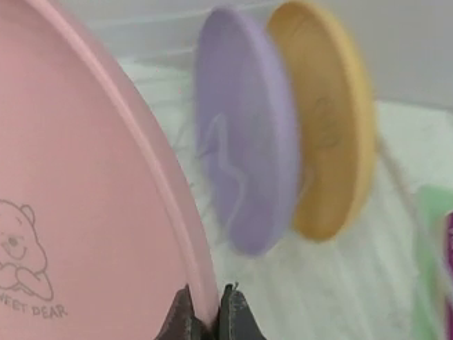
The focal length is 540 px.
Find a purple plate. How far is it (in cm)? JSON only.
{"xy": [245, 108], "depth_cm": 40.5}
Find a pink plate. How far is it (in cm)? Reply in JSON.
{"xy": [6, 220], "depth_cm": 18.8}
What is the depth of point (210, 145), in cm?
50.2
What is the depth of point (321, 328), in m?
0.483
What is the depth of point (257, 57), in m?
0.365
